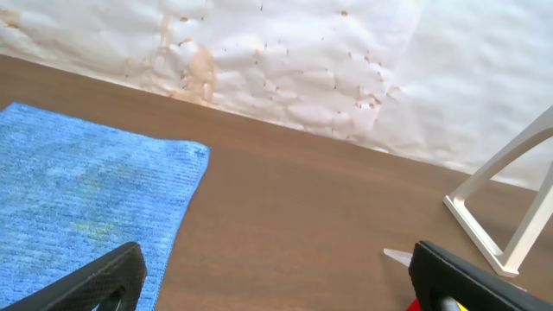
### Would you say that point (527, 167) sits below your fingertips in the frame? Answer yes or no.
No

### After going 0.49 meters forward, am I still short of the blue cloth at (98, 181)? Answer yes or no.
No

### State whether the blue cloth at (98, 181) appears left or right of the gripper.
Left

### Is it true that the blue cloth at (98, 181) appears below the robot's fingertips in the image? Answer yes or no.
No

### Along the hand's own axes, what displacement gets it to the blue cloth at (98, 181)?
Left: 0.221 meters / down: 0.104 meters / forward: 0.202 meters

